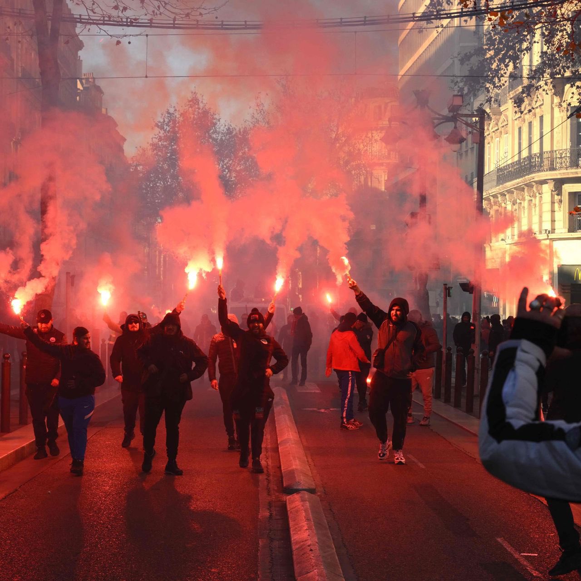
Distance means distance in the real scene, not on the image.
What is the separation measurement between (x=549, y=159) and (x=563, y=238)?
12.6 ft

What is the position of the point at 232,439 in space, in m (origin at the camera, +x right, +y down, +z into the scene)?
(-0.73, 1.85, 10.43)

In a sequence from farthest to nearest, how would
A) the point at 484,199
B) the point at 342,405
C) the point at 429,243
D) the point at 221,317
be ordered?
the point at 484,199, the point at 429,243, the point at 342,405, the point at 221,317

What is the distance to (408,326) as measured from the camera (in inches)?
358

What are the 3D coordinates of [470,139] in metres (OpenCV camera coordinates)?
(11.26, -9.50, 52.53)

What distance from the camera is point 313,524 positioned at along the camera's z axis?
21.0ft

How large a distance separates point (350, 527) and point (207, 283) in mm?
52290

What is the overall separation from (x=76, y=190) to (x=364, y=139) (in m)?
26.9

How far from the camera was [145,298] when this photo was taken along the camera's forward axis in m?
64.6

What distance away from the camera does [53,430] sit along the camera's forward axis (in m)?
9.89

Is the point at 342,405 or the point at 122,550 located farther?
the point at 342,405

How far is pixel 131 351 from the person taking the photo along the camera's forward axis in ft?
33.5

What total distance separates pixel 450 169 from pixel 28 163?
3470 cm

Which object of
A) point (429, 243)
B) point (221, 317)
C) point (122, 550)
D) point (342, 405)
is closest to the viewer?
point (122, 550)

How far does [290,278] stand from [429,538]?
27853 millimetres

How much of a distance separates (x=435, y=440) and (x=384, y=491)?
144 inches

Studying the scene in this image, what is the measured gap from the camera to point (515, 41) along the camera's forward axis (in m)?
27.9

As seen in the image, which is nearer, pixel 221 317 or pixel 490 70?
pixel 221 317

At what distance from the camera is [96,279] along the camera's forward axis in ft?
168

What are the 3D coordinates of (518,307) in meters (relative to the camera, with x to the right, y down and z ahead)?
(0.71, 0.05, 2.59)

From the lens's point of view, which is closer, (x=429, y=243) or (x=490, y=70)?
(x=429, y=243)

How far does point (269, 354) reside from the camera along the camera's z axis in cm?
898

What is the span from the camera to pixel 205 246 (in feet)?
56.7
